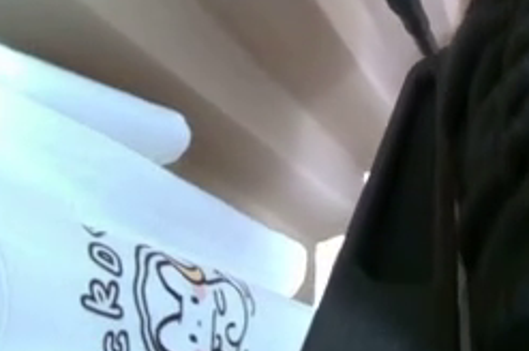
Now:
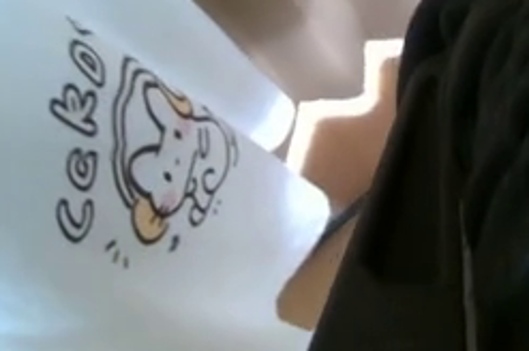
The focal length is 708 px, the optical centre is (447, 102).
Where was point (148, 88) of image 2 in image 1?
[161, 267]
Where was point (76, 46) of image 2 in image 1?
[93, 247]
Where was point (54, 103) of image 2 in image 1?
[84, 298]
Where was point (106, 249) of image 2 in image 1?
out of view
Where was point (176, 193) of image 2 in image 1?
out of view
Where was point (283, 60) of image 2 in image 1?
[287, 208]
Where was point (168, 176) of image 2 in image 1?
[193, 338]
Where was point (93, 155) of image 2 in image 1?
[124, 334]
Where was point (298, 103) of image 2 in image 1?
[314, 246]
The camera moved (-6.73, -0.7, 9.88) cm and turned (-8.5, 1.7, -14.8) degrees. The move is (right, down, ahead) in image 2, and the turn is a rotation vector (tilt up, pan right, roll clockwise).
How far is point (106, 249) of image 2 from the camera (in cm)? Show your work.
Same point in image 1: out of view, so can't triangulate
Depth by eye ≈ 49.6 cm
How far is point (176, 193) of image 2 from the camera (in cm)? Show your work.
Same point in image 1: out of view, so can't triangulate
Depth by eye ≈ 58.8 cm
